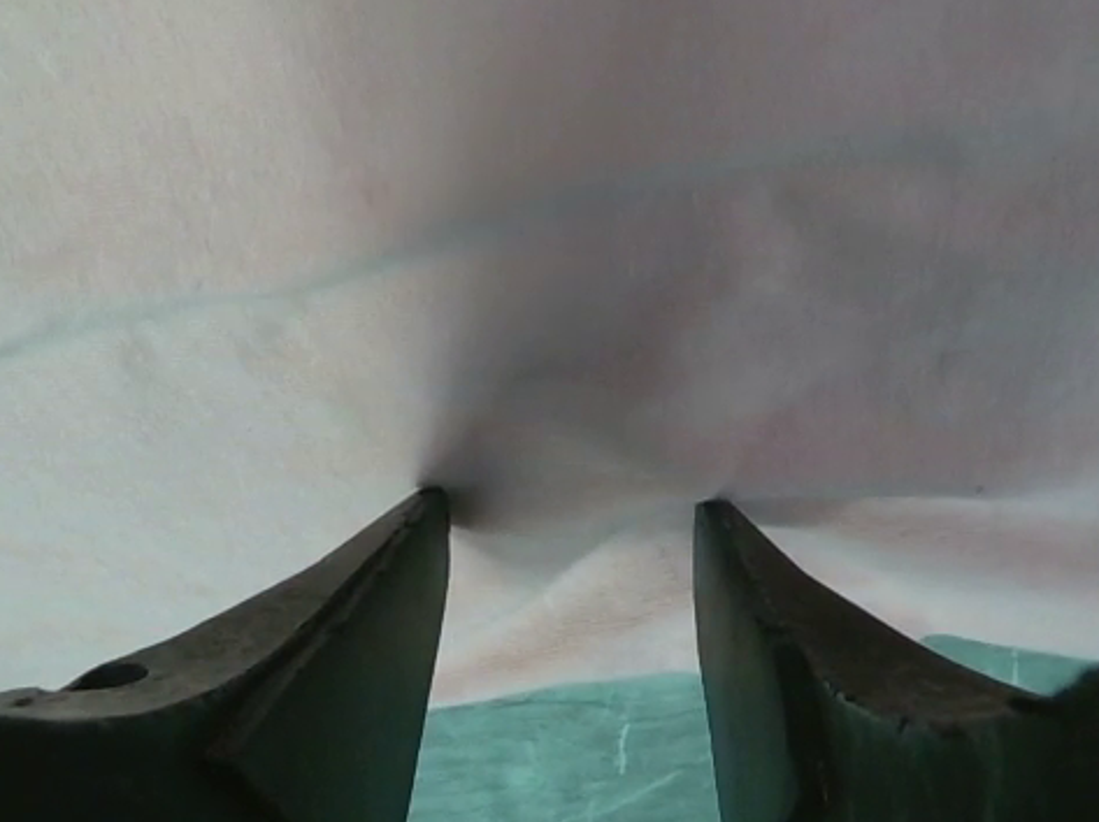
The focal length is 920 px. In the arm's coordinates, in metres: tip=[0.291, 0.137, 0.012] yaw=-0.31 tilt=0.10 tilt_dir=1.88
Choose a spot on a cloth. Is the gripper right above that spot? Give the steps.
Cloth: pixel (863, 193)
Spot straight below the gripper: (568, 501)
Error right in the image ≈ 0.036 m
Error up in the image ≈ 0.061 m
Image right, in the arm's axes = (cos(yaw), sin(yaw)) = (cos(-0.31), sin(-0.31)) = (0.952, -0.305)
Image up, in the arm's axes = (-sin(yaw), cos(yaw)) = (0.305, 0.952)
Move = error right · image right + error up · image up = 0.036 · (0.952, -0.305) + 0.061 · (0.305, 0.952) = (0.053, 0.047) m
Goal = tip + move = (0.291, 0.137) + (0.053, 0.047) = (0.344, 0.184) m
Length of the move = √(0.053² + 0.047²) = 0.071 m
Lined up (within 0.02 m)? 0.071 ≥ 0.02, so no
